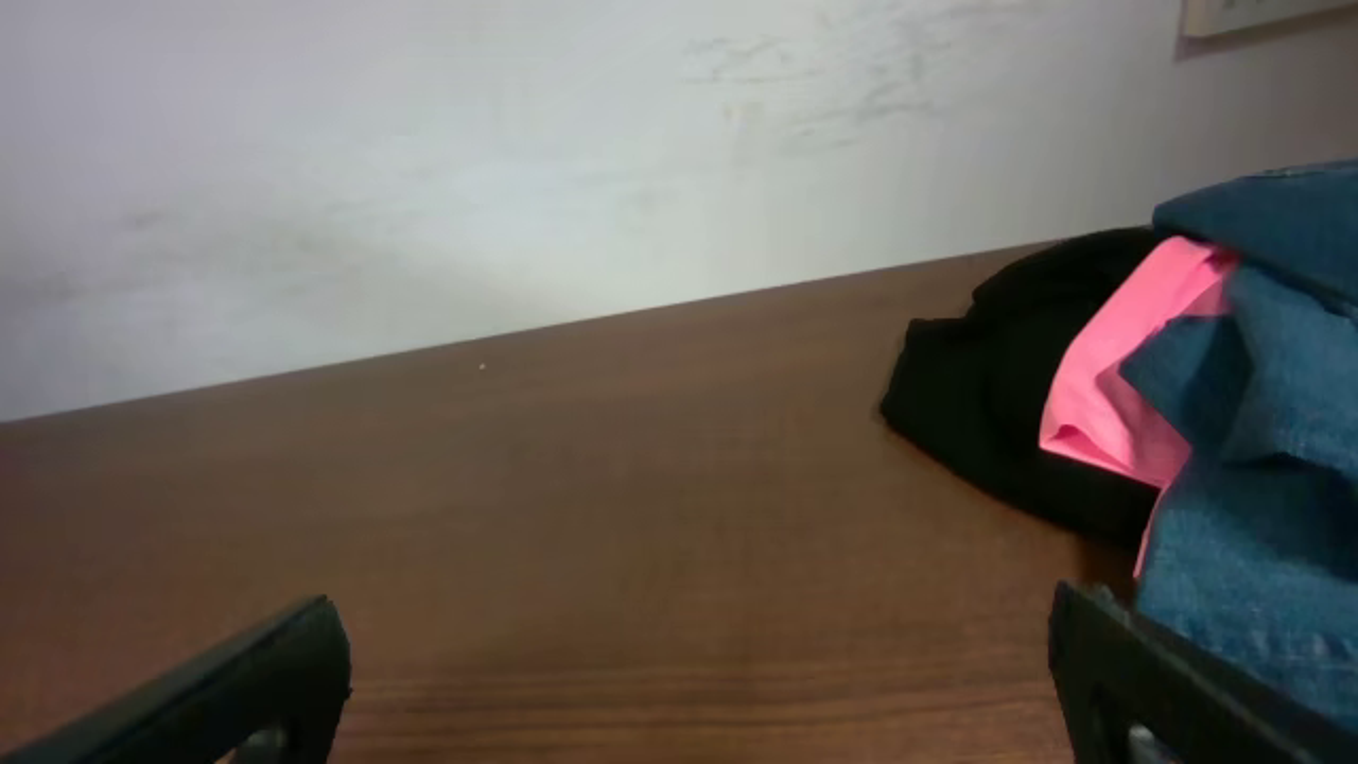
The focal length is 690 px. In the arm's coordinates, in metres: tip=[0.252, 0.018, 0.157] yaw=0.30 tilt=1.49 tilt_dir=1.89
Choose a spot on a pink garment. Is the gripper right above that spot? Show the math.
Pink garment: at (1106, 427)
Where the gripper would land: below the picture
Gap right in the picture ≈ 0.164 m
Gap up in the picture ≈ 0.183 m
Picture right, in the arm's axes = (cos(yaw), sin(yaw)) = (cos(0.30), sin(0.30)) = (0.955, 0.296)
Picture up, in the arm's axes = (-sin(yaw), cos(yaw)) = (-0.296, 0.955)
Move = gap right × picture right + gap up × picture up = 0.164 × (0.955, 0.296) + 0.183 × (-0.296, 0.955) = (0.102, 0.223) m
Goal = tip + move = (0.252, 0.018) + (0.102, 0.223) = (0.354, 0.241) m
Length of the move = √(0.102² + 0.223²) = 0.245 m
Lined up (within 0.02 m)? 0.245 ≥ 0.02, so no
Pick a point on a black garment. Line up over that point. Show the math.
Black garment: at (964, 402)
Where the gripper would land: below the picture
Gap right in the picture ≈ 0.128 m
Gap up in the picture ≈ 0.250 m
Picture right, in the arm's axes = (cos(yaw), sin(yaw)) = (cos(0.30), sin(0.30)) = (0.955, 0.296)
Picture up, in the arm's axes = (-sin(yaw), cos(yaw)) = (-0.296, 0.955)
Move = gap right × picture right + gap up × picture up = 0.128 × (0.955, 0.296) + 0.250 × (-0.296, 0.955) = (0.048, 0.277) m
Goal = tip + move = (0.252, 0.018) + (0.048, 0.277) = (0.300, 0.295) m
Length of the move = √(0.048² + 0.277²) = 0.281 m
Lined up to begin with (within 0.02 m)? 0.281 ≥ 0.02, so no
